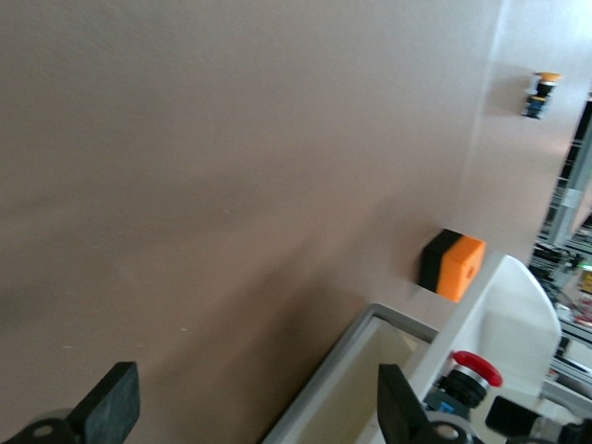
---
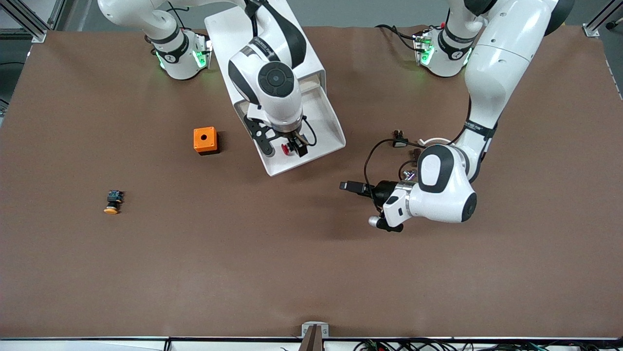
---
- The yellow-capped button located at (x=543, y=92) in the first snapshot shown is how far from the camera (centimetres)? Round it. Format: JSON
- {"answer_cm": 74}
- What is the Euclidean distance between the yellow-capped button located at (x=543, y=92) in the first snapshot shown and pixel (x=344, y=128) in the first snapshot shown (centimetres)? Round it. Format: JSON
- {"answer_cm": 57}
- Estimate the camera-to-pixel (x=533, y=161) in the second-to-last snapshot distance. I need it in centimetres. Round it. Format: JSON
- {"answer_cm": 95}
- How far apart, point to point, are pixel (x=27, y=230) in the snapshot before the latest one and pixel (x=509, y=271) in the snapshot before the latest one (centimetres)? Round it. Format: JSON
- {"answer_cm": 36}
